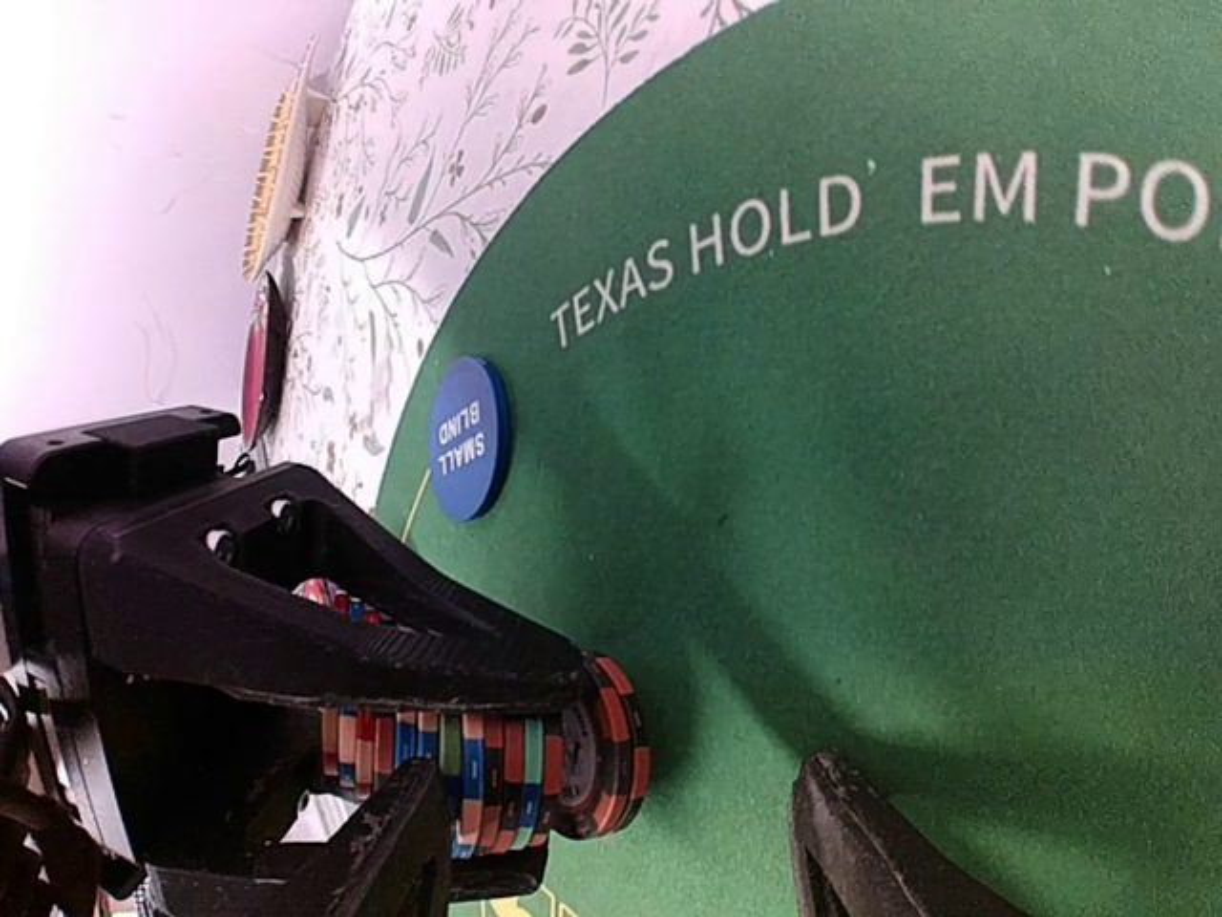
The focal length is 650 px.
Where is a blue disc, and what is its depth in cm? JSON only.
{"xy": [468, 434], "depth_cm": 18.4}
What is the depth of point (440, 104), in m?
0.243
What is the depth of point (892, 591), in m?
0.086
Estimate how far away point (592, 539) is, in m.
0.142
